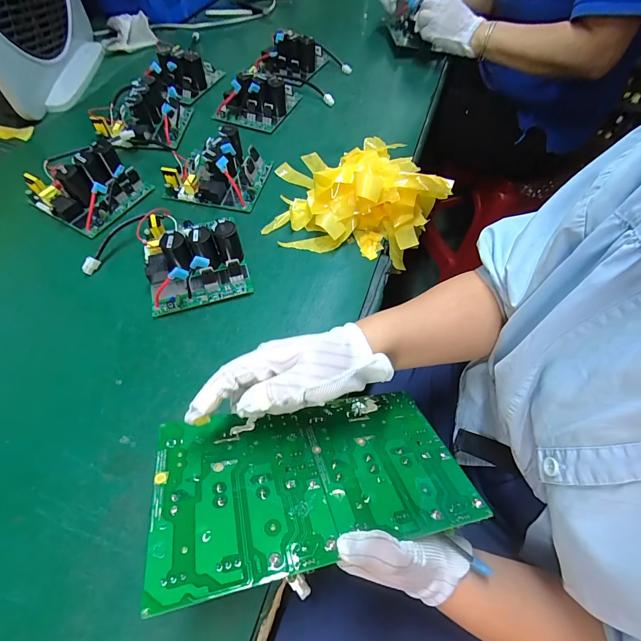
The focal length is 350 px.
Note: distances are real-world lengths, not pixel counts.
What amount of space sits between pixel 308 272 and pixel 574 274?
28.3 cm

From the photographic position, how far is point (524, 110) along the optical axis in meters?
0.79

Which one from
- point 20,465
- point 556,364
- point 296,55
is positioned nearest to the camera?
point 556,364

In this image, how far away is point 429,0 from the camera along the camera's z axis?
67.0cm

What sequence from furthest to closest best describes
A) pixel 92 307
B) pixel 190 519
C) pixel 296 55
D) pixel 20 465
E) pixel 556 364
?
pixel 296 55
pixel 92 307
pixel 20 465
pixel 556 364
pixel 190 519

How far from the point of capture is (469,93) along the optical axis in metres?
0.76

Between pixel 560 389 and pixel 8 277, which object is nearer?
pixel 560 389

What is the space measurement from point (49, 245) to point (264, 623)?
0.51 metres

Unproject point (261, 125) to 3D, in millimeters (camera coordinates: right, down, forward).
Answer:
(-105, -347, 616)

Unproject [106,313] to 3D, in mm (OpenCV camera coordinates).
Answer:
(-255, -8, 412)

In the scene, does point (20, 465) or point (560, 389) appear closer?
point (560, 389)

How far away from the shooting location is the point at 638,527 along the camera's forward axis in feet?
0.67

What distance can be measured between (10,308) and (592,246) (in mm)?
582

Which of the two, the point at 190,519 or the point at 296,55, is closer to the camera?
the point at 190,519

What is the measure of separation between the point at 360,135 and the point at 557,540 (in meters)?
0.66

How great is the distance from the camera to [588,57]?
23.41 inches

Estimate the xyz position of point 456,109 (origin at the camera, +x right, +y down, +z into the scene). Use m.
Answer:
(0.307, -0.477, 0.783)

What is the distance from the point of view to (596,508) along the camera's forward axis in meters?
0.22

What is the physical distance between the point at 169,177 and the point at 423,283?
3.221ft

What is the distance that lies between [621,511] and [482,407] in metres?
0.20

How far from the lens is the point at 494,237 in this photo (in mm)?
346

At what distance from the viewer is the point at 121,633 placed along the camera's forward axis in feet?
0.87

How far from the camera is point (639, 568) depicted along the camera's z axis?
19.8 cm
